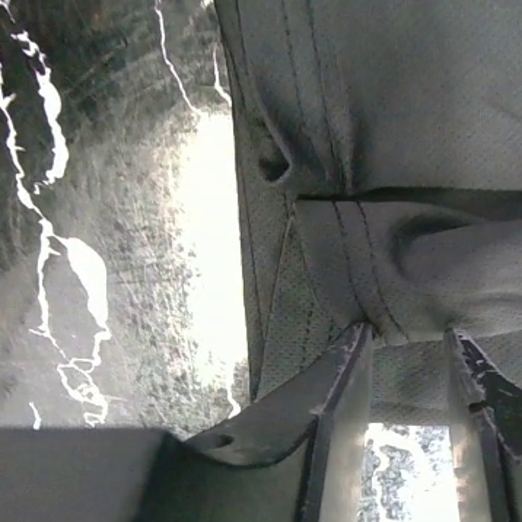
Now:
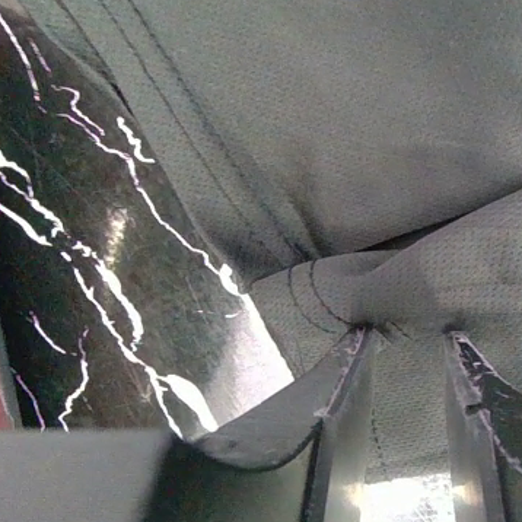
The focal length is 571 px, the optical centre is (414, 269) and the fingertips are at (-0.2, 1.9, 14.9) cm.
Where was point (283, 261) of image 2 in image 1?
[325, 169]
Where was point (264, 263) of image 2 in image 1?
[310, 163]
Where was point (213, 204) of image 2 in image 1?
[278, 77]
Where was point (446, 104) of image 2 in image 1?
out of view
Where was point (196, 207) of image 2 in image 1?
[259, 71]
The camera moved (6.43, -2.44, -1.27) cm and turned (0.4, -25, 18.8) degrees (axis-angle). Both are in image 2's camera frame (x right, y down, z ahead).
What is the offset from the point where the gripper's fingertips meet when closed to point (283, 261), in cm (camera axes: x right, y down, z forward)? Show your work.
Same point in image 1: (325, 169)
Lens distortion: small
Without the rotation = (325, 169) rotated by (-0.4, 25, -18.8) degrees = (546, 165)
Disparity in x = 546 − 283 = 263 px
Pixels from centre = 546 − 414 = 132 px
Depth = (focal length × move right − pixels from centre × move ahead) ÷ disparity = (571 × 6.43 − 132 × (-1.27)) ÷ 263 = (3671.53 − (-167.64)) ÷ 263 = 3839.17 ÷ 263 = 14.6 cm
Right of the camera = (x − centre x) × depth ÷ focal length = (283 − 414) × 14.6 ÷ 571 = -3.3 cm
Down from the camera = (y − centre y) × depth ÷ focal length = (261 − 269) × 14.6 ÷ 571 = -0.2 cm
Offset = (right, down, depth) − fingertips = (-3.3, -0.2, 14.6) − (-0.2, 1.9, 14.9) = (-3.1, -2.1, -0.3) cm
Between the fingers? maybe
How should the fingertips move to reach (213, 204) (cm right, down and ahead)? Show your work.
Same point in image 1: (278, 77)
Lens distortion: small
Without the rotation = (278, 77) rotated by (-0.4, 25, -18.8) degrees = (474, 99)
Disparity in x = 474 − 213 = 261 px
Pixels from centre = 474 − 414 = 60 px
Depth = (focal length × move right − pixels from centre × move ahead) ÷ disparity = (571 × 6.43 − 60 × (-1.27)) ÷ 261 = (3671.53 − (-76.2)) ÷ 261 = 3747.73 ÷ 261 = 14.4 cm
Right of the camera = (x − centre x) × depth ÷ focal length = (213 − 414) × 14.4 ÷ 571 = -5.1 cm
Down from the camera = (y − centre y) × depth ÷ focal length = (204 − 269) × 14.4 ÷ 571 = -1.6 cm
Offset = (right, down, depth) − fingertips = (-5.1, -1.6, 14.4) − (-0.2, 1.9, 14.9) = (-4.9, -3.5, -0.5) cm
Between the fingers? no
